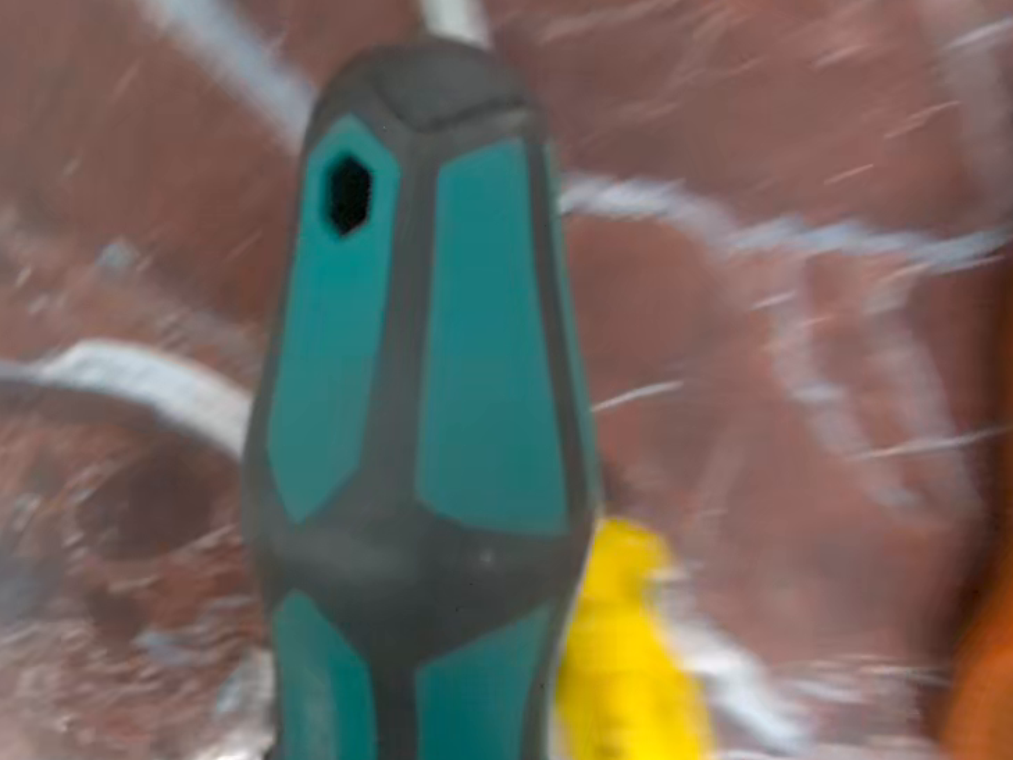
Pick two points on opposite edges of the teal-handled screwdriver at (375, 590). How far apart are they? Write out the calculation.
Actual span: about 2.4 cm
Endpoints: (266, 601), (580, 572)
Apparent span = sqrt((580 - 266)^2 + (601 - 572)^2) = 315 px
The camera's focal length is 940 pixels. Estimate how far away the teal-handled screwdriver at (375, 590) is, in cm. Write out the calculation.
Distance = focal length * actual span / apparent span = 940 * 2.4 / 315 = 7.2 cm
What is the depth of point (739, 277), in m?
0.126
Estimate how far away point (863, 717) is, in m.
0.135
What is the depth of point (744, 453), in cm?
12.9
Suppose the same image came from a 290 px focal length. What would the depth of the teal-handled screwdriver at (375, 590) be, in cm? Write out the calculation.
Distance = focal length * actual span / apparent span = 290 * 2.4 / 315 = 2.2 cm
